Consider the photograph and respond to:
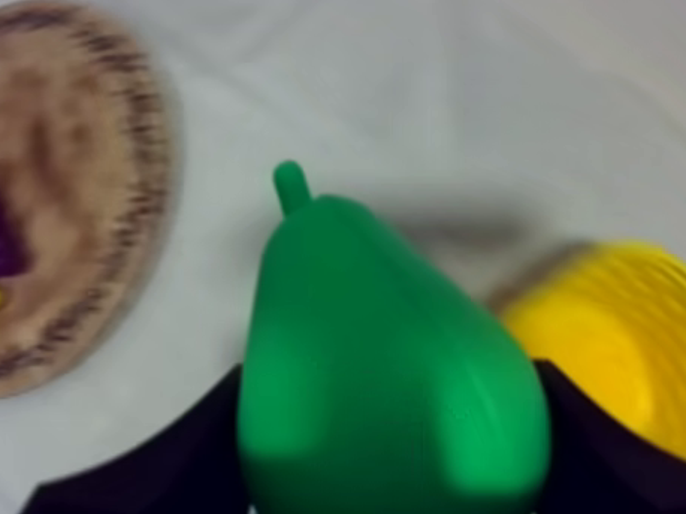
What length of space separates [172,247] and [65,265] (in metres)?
0.08

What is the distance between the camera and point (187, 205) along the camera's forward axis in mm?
377

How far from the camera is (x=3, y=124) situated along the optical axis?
0.38 meters

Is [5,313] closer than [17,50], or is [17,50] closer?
[5,313]

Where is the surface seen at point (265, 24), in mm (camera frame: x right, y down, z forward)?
(-60, -168, 397)

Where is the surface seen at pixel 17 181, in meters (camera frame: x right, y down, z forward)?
(-0.242, -0.054, 0.378)

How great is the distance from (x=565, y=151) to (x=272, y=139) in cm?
20.5

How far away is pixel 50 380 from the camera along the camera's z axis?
357 mm

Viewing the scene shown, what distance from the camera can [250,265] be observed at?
14.62 inches

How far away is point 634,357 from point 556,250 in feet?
0.31

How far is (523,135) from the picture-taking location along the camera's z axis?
1.273 ft

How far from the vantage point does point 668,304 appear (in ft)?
1.00

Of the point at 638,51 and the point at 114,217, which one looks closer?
the point at 114,217

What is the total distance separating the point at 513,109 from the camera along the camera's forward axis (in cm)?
39.1

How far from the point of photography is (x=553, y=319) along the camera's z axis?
14.35 inches

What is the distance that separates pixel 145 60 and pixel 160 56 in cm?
1.6

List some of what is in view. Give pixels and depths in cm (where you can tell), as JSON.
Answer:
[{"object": "green pear", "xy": [375, 326]}, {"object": "wooden board", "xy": [62, 192], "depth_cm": 37.5}, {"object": "yellow basket", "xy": [643, 357], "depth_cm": 35.4}]

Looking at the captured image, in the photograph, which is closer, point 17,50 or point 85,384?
point 85,384
